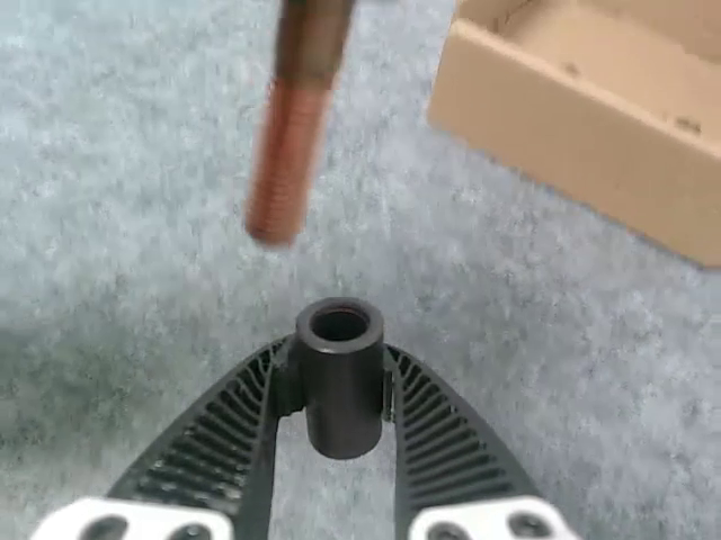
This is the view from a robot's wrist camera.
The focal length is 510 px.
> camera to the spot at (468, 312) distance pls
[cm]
26.1 centimeters
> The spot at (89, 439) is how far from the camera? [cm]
21.7 centimeters
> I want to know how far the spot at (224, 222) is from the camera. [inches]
10.7 inches
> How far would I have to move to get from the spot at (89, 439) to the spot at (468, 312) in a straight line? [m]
0.182 meters
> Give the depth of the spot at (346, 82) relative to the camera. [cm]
32.8 centimeters
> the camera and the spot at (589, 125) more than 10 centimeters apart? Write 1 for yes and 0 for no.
1
